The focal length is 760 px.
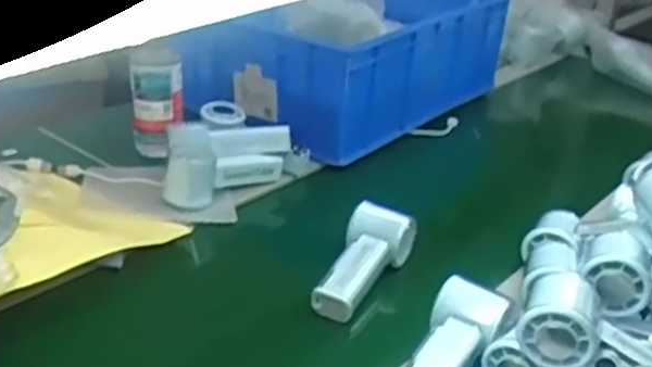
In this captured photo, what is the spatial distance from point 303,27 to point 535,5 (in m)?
0.640

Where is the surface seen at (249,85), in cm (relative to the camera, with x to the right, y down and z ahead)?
(-11.0, -14.1, 108.7)

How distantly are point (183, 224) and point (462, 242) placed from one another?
532 mm

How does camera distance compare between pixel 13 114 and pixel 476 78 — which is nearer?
pixel 13 114

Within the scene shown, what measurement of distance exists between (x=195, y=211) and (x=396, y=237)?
24.0cm

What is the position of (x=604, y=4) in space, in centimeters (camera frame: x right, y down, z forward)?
(65.0, -41.7, 177.2)

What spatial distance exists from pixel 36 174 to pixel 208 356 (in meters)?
0.309

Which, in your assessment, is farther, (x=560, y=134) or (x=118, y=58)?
(x=560, y=134)

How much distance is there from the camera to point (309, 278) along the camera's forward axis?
96.8cm

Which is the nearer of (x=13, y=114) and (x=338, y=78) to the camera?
(x=338, y=78)

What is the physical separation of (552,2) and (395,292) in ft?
3.186

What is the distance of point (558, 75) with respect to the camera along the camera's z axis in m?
1.631

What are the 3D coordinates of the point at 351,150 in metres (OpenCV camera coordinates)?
(0.034, -0.045, 1.024)

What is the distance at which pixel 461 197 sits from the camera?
1220mm

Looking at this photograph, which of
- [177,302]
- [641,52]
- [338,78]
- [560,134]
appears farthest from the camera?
[560,134]

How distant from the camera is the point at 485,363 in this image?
25.32 inches

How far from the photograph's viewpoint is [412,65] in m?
1.084

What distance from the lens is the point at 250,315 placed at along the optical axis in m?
0.898

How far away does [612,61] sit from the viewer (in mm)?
1560

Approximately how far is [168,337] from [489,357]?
0.395 m

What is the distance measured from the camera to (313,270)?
98.4 centimetres

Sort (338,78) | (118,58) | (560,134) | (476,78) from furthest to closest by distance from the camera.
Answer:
1. (560,134)
2. (476,78)
3. (118,58)
4. (338,78)

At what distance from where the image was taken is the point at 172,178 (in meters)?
0.880
